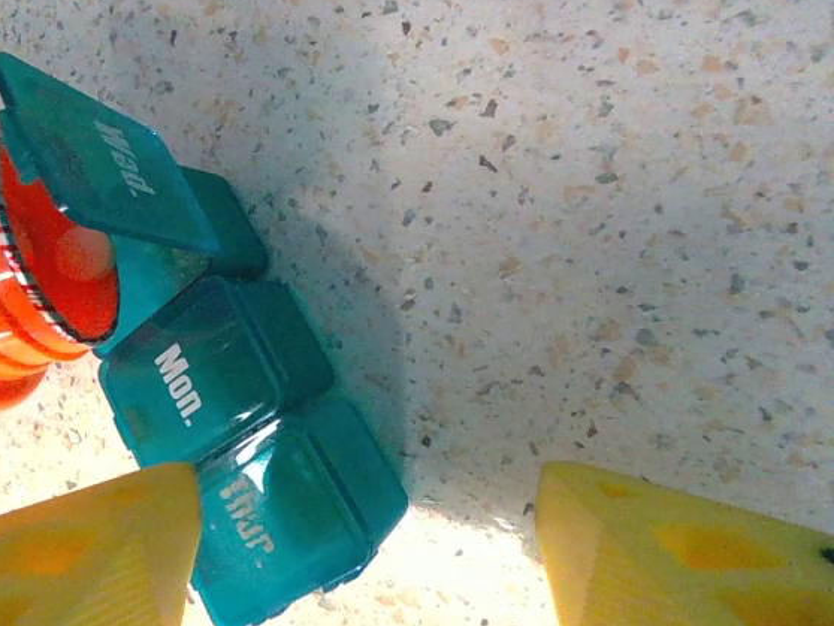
Which direction, left or right, aligns the end effector with the pill box near (220,378)? Use a full sentence.
Answer: To bring the tool in line with the pill box near (220,378), nudge it left.
How much reach is still needed along the approach axis to get level with the pill box near (220,378), in cm? A rough figure will do. Use a full sentence.
Answer: Along where the gripper points, the separation between its tips and the pill box near (220,378) is 2 cm.
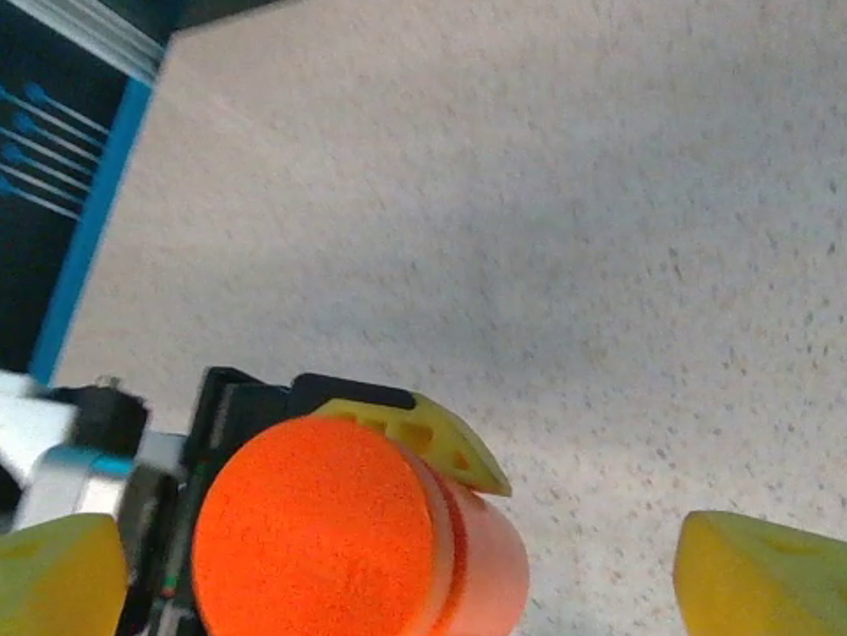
Which direction, left or right, aligns the end effector with the cap near (317,559)? Use a full sentence.
Answer: To bring the tool in line with the cap near (317,559), nudge it left.
How much reach is still needed along the approach axis to get level with the cap near (317,559), in cm? A rough figure will do. Use a full sentence.
Answer: Along where the gripper points, the separation between its tips and the cap near (317,559) is 3 cm.
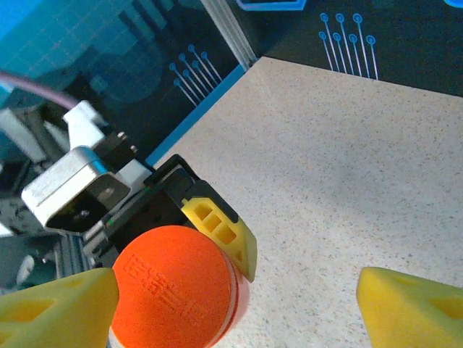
Which direction, left or right, aligns the end effector with the cap near (173,286)? Use a full sentence.
Answer: To bring the tool in line with the cap near (173,286), nudge it left.
